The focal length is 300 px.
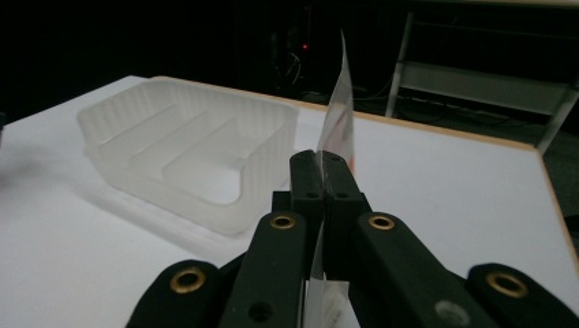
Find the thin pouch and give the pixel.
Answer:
(339, 114)

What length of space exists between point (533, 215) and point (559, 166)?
5.135ft

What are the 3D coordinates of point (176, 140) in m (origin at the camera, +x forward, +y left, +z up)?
(0.359, 0.136, 0.029)

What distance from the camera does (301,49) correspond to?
2.018 meters

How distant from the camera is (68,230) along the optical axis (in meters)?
0.314

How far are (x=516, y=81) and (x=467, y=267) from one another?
151.5 centimetres

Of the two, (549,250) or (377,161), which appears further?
(377,161)

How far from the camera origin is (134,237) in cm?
30.5

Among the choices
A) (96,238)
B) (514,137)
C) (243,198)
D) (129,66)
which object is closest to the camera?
(243,198)

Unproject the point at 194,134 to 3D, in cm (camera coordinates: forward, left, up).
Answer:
(38.4, 12.2, 3.8)

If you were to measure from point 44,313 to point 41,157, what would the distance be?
27.3 cm

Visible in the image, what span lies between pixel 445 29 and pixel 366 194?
4.936 feet

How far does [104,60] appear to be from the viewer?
3.803 ft

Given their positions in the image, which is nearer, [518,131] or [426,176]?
[426,176]

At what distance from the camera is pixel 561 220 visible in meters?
0.314

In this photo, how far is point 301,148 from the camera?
0.432 m

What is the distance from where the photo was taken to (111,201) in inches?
13.72

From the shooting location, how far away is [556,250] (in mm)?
283
